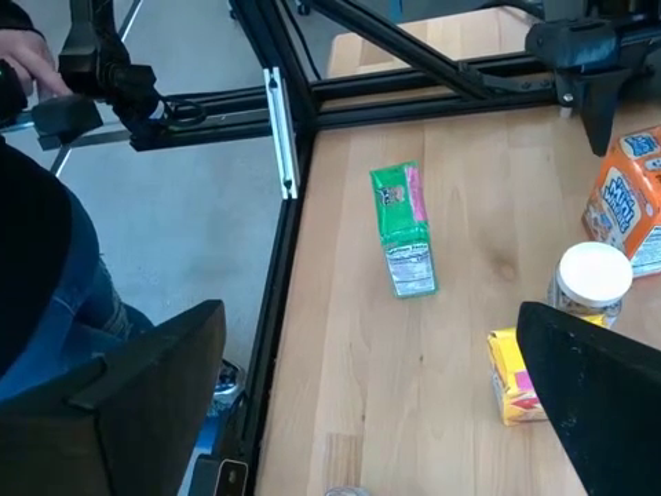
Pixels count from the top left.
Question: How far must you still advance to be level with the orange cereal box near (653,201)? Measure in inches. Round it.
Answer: 8 inches.

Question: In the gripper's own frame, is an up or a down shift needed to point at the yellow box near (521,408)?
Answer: It's down.

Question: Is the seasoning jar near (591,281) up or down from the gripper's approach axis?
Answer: It's down in the gripper's frame.

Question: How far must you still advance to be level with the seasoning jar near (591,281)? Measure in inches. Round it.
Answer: 7 inches.

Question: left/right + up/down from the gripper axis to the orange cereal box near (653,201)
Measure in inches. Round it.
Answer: Right 8 inches / down 1 inch.

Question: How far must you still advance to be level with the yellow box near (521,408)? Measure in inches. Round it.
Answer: 6 inches.

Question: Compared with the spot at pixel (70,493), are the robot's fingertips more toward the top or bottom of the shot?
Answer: The robot's fingertips are closer to the top edge than the spot at pixel (70,493).

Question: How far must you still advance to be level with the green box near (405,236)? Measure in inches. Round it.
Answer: 9 inches.

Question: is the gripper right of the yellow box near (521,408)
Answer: No.

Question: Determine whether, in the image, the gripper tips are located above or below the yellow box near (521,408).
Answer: In the image, the gripper tips are above the yellow box near (521,408).

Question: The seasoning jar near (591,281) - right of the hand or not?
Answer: Yes.

